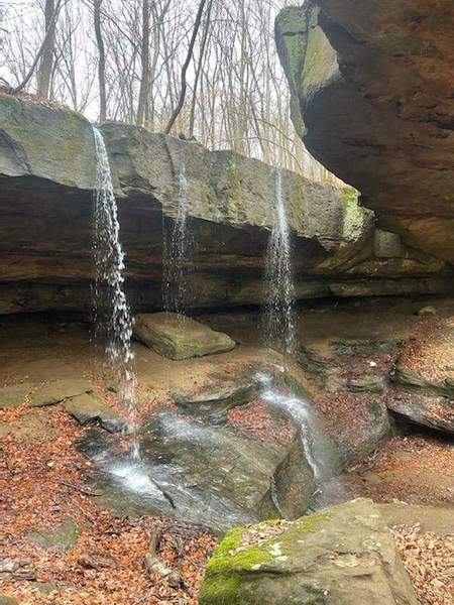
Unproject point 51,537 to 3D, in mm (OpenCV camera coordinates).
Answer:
(-1704, 2293, 4359)

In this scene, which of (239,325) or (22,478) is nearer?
(22,478)

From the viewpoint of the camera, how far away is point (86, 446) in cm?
670

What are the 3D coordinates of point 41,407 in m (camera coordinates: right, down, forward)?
(-3.10, 1.76, 7.49)

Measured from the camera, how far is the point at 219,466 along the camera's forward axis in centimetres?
657

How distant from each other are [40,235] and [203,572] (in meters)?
6.52

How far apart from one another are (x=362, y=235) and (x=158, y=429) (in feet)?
23.4

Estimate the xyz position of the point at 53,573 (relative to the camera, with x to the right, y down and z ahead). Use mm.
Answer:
(-1460, 2286, 3779)

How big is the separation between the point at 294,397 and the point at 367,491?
2640mm

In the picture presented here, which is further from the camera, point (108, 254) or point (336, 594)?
point (108, 254)

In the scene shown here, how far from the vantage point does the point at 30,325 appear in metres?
11.1

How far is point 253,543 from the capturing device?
10.7ft

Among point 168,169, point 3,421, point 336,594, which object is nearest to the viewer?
point 336,594

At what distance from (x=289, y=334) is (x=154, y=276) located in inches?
171

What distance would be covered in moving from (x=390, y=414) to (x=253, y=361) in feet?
10.8

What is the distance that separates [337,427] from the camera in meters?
9.48

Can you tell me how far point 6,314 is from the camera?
420 inches

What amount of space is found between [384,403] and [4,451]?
780cm

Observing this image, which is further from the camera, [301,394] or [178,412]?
[301,394]

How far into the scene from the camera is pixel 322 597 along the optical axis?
2.63 m

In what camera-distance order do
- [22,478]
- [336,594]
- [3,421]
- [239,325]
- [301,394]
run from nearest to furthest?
1. [336,594]
2. [22,478]
3. [3,421]
4. [301,394]
5. [239,325]

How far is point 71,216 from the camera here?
8.08 metres

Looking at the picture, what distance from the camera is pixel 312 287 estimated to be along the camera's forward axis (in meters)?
13.2
